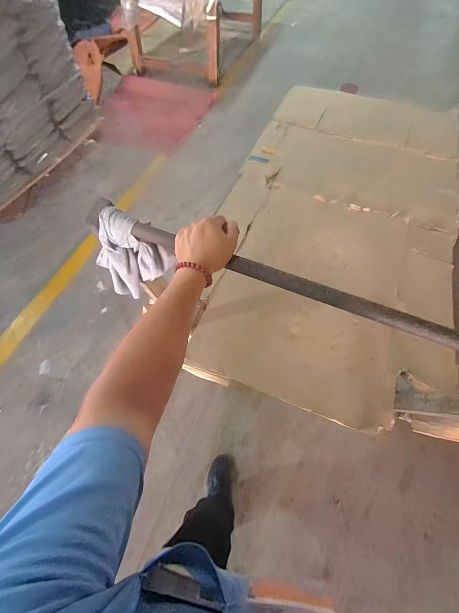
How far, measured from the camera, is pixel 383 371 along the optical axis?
3.566 ft

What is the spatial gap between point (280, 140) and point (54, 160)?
1716 mm

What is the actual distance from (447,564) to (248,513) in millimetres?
771

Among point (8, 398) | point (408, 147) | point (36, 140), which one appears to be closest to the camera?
point (8, 398)

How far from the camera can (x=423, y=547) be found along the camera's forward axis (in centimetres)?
105.7

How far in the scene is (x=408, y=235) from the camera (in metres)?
1.475

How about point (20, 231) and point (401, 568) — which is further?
point (20, 231)

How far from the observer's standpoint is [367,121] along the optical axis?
1944 millimetres

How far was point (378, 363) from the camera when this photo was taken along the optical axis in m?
1.103

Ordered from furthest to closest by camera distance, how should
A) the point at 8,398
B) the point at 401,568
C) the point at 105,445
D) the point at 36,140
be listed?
the point at 36,140, the point at 8,398, the point at 401,568, the point at 105,445

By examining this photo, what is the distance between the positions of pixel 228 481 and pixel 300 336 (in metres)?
0.622

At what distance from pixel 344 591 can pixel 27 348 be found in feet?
5.577

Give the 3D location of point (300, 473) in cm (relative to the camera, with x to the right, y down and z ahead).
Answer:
(29.8, 69.7, 119.0)

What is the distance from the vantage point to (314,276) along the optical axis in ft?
4.504

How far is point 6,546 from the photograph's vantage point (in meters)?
0.189

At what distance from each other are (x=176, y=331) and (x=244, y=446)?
1.037 metres

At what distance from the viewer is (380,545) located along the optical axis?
1064 millimetres

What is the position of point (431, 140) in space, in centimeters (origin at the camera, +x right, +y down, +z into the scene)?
(128.3, -105.5, 181.1)

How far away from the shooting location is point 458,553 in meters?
1.068

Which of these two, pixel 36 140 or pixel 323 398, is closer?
pixel 323 398

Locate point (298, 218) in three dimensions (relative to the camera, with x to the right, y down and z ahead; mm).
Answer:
(374, -477, 1537)

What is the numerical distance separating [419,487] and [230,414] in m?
0.813

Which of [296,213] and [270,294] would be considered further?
[296,213]
